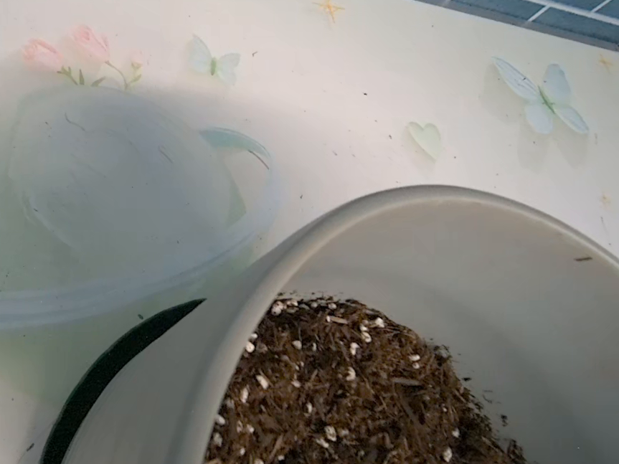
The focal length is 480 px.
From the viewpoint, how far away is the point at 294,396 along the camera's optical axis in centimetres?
18.4

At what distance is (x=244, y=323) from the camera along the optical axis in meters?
0.095

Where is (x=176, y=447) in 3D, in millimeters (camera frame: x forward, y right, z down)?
(81, -23, 35)

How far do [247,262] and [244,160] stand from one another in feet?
0.235

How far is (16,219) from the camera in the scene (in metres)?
0.234

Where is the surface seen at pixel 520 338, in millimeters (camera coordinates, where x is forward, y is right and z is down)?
(202, 68, 35)

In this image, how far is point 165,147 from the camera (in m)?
0.307

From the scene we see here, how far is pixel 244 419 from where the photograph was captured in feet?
0.590

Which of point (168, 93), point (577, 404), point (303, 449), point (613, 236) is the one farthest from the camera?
point (613, 236)

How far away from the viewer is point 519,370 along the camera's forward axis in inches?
8.20

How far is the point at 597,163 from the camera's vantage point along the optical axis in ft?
1.943

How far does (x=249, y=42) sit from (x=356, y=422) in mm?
290

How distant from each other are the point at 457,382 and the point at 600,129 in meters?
0.482

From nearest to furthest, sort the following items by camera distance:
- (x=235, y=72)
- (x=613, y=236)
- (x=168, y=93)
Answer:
(x=168, y=93) → (x=235, y=72) → (x=613, y=236)

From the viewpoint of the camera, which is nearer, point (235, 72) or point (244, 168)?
point (244, 168)

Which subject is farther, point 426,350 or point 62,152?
point 62,152

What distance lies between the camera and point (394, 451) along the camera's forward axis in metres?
0.195

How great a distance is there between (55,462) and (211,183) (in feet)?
0.600

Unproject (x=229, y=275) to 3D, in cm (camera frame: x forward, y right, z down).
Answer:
(30.2, -5.0, 2.6)

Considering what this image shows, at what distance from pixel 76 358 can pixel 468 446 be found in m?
0.176

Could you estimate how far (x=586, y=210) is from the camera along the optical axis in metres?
0.548

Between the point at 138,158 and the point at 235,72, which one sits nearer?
the point at 138,158

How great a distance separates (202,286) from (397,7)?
35.0 cm
